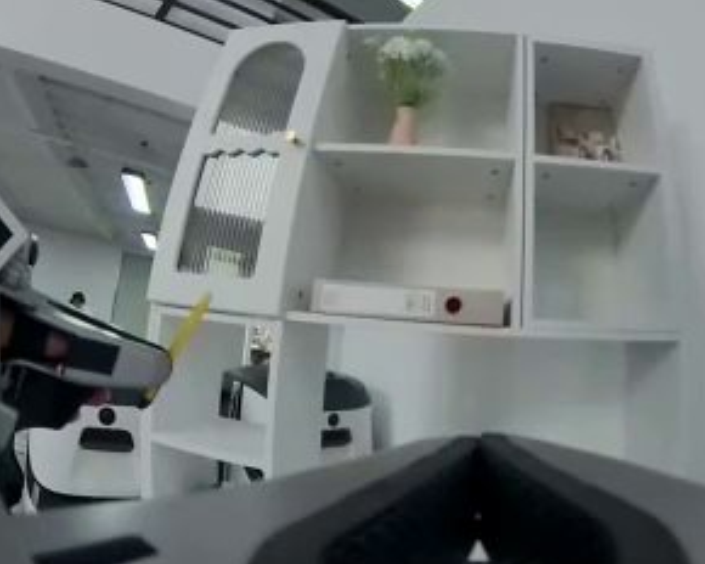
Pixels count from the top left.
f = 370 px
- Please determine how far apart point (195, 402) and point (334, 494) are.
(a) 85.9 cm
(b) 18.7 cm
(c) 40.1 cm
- a
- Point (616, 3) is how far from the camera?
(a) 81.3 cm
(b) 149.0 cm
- a
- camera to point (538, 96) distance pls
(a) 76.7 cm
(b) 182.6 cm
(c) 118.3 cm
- a
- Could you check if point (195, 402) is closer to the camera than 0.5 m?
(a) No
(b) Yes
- a
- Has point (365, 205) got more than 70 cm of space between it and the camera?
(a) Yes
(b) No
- a
